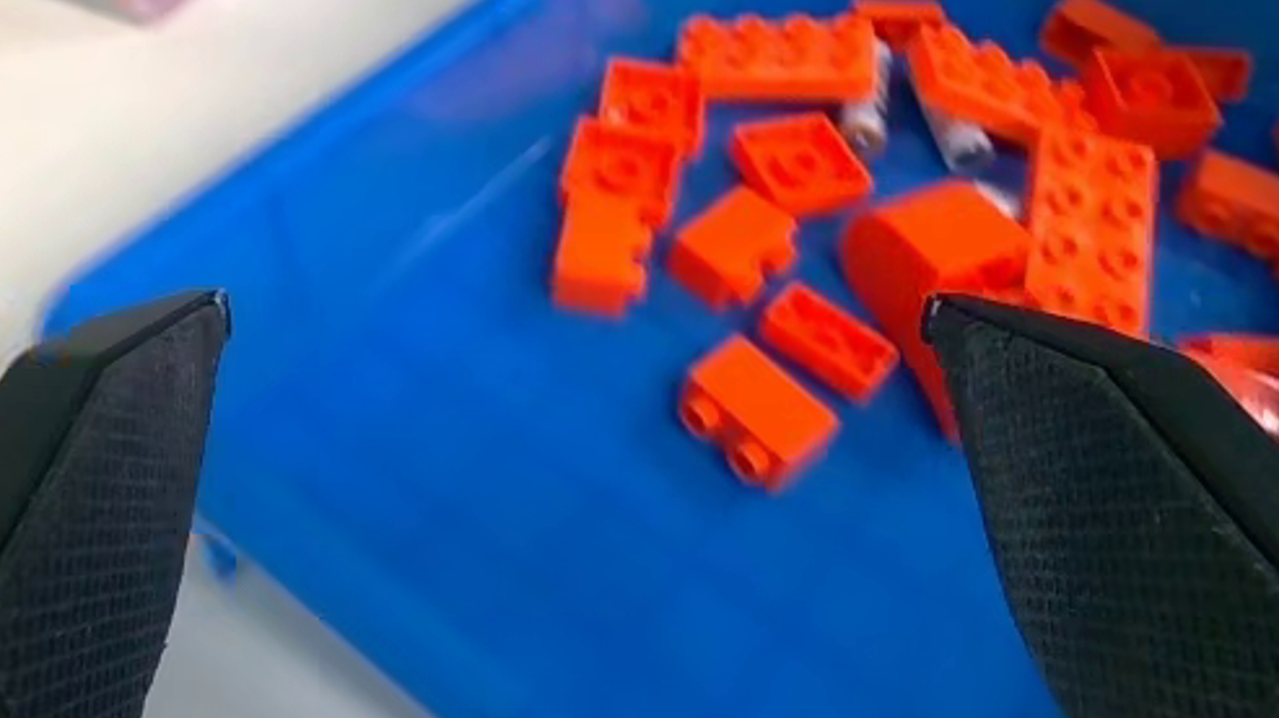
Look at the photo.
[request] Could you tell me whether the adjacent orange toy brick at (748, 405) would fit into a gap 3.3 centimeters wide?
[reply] Yes.
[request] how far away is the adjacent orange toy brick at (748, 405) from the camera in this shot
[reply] About 23.0 centimeters.
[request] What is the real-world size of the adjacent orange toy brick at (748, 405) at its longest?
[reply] About 3.3 centimeters.
